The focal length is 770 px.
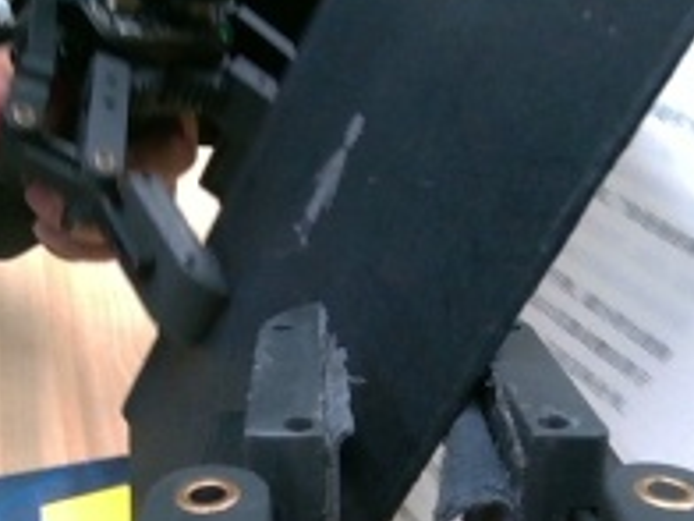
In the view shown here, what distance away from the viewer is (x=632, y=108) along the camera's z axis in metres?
0.081

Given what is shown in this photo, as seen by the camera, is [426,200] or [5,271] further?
[5,271]

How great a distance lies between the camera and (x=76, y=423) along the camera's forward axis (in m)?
0.331

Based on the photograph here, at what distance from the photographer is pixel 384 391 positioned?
0.099m

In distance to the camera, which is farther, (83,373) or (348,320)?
(83,373)

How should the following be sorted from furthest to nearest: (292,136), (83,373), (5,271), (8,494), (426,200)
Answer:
(5,271)
(83,373)
(8,494)
(292,136)
(426,200)

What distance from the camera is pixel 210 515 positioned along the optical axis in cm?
6.4

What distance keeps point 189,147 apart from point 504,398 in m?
0.201

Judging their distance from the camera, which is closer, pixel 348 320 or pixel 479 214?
pixel 479 214

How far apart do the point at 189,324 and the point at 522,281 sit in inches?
4.67

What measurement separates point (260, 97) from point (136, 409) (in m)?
0.105

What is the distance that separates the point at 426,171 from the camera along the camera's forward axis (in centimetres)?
11.5

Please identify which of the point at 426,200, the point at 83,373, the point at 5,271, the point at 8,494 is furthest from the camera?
the point at 5,271

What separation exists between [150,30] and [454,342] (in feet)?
0.577

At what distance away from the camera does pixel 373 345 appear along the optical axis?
109 millimetres

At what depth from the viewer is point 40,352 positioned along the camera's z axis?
0.368m

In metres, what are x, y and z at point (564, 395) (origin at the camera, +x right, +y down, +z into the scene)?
(0.023, 0.014, 0.081)

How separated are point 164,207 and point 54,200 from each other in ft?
0.251

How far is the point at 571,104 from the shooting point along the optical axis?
8.8 cm

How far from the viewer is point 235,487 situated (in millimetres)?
68

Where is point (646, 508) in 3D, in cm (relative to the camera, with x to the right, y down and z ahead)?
(2.6, 2.2, 6.7)

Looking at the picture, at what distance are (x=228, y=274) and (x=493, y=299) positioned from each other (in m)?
0.115

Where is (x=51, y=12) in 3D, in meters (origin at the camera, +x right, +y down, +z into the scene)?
(-0.084, -0.070, 0.220)
